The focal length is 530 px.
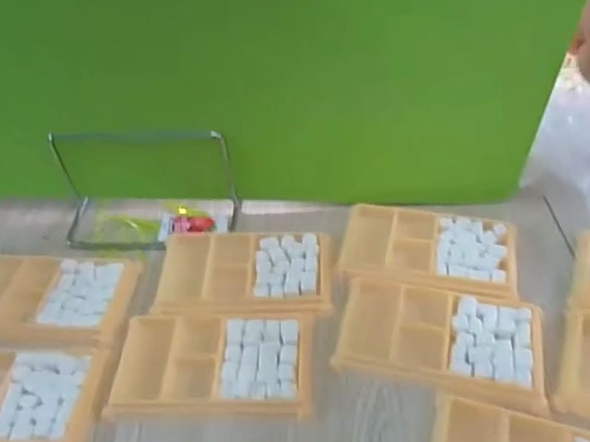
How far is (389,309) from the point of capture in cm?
38.6

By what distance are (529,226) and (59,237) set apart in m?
0.409

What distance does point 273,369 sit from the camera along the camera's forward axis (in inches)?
14.02

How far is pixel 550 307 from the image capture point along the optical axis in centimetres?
38.3

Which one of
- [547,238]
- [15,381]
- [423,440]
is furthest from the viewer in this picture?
[547,238]

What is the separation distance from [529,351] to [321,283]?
151 millimetres

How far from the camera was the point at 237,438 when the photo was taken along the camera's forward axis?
1.088 feet

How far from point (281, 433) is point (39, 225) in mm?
307

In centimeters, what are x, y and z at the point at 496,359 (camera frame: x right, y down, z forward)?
(13.2, 9.1, 34.5)

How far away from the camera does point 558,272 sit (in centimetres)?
40.3

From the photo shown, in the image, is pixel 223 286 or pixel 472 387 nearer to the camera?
pixel 472 387

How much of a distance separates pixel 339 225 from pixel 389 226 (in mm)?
42

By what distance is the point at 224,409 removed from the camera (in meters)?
0.341

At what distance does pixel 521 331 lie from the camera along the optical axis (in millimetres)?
358

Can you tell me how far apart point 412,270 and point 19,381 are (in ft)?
0.964

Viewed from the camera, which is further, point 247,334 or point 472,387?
point 247,334

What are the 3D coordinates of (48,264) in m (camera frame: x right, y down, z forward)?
(-0.210, 0.037, 0.449)

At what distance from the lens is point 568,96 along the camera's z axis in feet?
1.438

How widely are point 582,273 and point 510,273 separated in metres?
0.054

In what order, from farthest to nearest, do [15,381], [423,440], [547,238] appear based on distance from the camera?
[547,238], [15,381], [423,440]

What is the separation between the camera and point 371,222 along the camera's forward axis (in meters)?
0.449

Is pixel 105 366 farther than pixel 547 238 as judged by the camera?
No

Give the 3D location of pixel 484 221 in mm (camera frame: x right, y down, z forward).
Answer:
(156, 1, 433)
